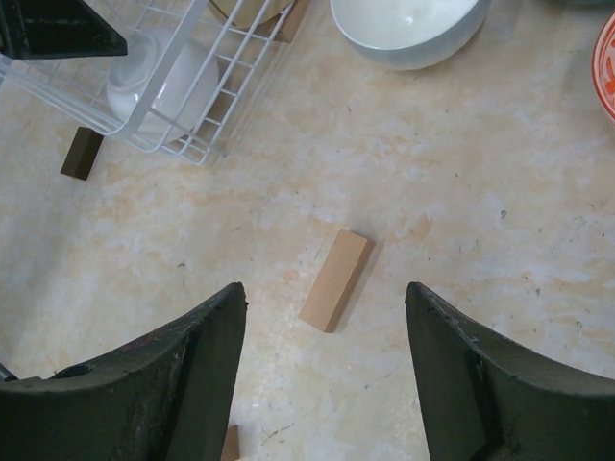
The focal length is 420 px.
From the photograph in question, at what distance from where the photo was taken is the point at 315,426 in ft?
0.98

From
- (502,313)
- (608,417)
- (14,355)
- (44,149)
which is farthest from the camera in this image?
(44,149)

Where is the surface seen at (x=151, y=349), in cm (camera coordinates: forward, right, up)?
(8.8, -3.2, -2.5)

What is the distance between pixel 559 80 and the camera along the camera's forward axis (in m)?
0.28

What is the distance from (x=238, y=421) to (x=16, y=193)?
17.15 inches

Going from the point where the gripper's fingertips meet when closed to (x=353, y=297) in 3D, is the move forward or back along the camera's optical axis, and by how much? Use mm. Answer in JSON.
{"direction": "forward", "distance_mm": 162}

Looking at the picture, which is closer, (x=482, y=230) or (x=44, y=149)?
(x=482, y=230)

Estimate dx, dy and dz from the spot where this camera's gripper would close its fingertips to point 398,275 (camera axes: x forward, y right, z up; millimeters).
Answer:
(151, 60, -11)

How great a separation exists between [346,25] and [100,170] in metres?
0.33

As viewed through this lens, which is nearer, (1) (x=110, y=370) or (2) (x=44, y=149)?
(1) (x=110, y=370)

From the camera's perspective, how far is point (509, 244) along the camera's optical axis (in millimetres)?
270

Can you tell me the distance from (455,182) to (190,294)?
0.25 meters

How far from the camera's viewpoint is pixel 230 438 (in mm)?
322

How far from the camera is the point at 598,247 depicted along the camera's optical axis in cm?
24.5

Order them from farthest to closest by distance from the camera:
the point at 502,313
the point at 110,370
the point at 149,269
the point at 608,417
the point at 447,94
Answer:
the point at 149,269, the point at 447,94, the point at 502,313, the point at 110,370, the point at 608,417

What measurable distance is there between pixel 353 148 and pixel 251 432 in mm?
239

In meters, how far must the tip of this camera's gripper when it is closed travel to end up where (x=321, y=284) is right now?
0.16

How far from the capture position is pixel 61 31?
311 millimetres

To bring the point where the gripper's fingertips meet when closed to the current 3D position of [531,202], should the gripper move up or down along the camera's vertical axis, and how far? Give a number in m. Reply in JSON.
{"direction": "up", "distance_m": 0.041}

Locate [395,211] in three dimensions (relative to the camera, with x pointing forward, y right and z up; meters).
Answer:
(0.313, 0.067, 0.014)

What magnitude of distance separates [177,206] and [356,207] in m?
0.19

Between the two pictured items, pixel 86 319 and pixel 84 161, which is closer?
pixel 86 319

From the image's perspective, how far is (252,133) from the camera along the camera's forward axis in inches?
15.69

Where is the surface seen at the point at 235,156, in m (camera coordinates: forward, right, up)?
(0.401, -0.067, 0.071)

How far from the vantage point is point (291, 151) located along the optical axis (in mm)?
372

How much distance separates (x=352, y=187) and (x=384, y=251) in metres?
0.06

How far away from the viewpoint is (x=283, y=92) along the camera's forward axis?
0.39 m
